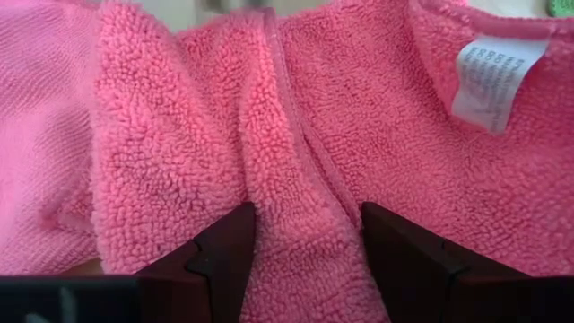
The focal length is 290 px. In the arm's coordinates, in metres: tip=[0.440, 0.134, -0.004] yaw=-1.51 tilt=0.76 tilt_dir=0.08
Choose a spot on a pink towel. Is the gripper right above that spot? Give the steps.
Pink towel: at (283, 112)
Going straight down, the gripper lands at: (312, 212)
Gap right in the image ≈ -0.011 m
Gap up in the image ≈ 0.033 m
Image right, in the arm's axes = (cos(yaw), sin(yaw)) = (cos(-1.51), sin(-1.51)) = (0.061, -0.998)
Image up, in the arm's axes = (-sin(yaw), cos(yaw)) = (0.998, 0.061)
Move = gap right · image right + gap up · image up = -0.011 · (0.061, -0.998) + 0.033 · (0.998, 0.061) = (0.032, 0.013) m
New position = tip + move = (0.440, 0.134) + (0.032, 0.013) = (0.472, 0.147) m
Length of the move = √(0.032² + 0.013²) = 0.035 m
Lined up (within 0.02 m)? 0.035 ≥ 0.02, so no
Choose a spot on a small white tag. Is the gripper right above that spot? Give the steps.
Small white tag: at (495, 59)
Going straight down, the gripper lands at: (312, 212)
Gap right in the image ≈ 0.059 m
Gap up in the image ≈ 0.043 m
Image right, in the arm's axes = (cos(yaw), sin(yaw)) = (cos(-1.51), sin(-1.51)) = (0.061, -0.998)
Image up, in the arm's axes = (-sin(yaw), cos(yaw)) = (0.998, 0.061)
Move = gap right · image right + gap up · image up = 0.059 · (0.061, -0.998) + 0.043 · (0.998, 0.061) = (0.047, -0.056) m
New position = tip + move = (0.440, 0.134) + (0.047, -0.056) = (0.487, 0.078) m
Length of the move = √(0.047² + (-0.056)²) = 0.073 m
Lined up (within 0.02 m)? 0.073 ≥ 0.02, so no
